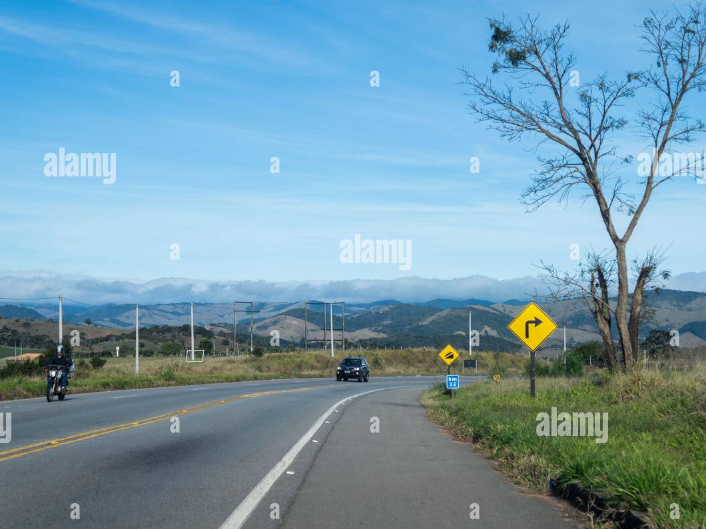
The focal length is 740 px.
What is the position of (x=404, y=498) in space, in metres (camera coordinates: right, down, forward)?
(0.63, 2.87, 9.01)

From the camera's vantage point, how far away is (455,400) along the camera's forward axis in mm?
25091

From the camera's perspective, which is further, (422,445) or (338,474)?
(422,445)

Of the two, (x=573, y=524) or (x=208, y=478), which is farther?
(x=208, y=478)

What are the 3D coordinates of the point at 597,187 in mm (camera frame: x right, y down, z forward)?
(8492, -2655, 25498)

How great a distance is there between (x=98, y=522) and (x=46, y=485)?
241 centimetres

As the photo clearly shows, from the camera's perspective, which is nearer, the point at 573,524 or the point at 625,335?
the point at 573,524

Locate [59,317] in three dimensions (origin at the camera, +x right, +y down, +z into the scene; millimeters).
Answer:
(-18858, 3399, 48158)

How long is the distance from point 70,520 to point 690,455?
8.09 meters

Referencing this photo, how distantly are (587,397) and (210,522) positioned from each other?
1439 cm

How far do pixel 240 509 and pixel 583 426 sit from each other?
7.94m

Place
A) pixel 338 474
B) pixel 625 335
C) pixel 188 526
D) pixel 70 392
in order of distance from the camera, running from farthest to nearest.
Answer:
1. pixel 70 392
2. pixel 625 335
3. pixel 338 474
4. pixel 188 526

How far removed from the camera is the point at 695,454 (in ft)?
33.9

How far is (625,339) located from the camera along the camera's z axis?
2415 centimetres

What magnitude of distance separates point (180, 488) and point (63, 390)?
58.4ft

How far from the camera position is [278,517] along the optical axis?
25.6ft

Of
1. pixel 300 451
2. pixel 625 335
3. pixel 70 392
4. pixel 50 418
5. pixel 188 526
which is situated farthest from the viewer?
pixel 70 392

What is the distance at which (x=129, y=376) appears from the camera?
131 ft

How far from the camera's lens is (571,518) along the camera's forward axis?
8041mm

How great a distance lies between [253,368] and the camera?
6747 cm

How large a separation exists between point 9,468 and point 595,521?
8.13m

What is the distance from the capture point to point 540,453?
11522mm

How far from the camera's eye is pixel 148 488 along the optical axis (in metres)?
9.44
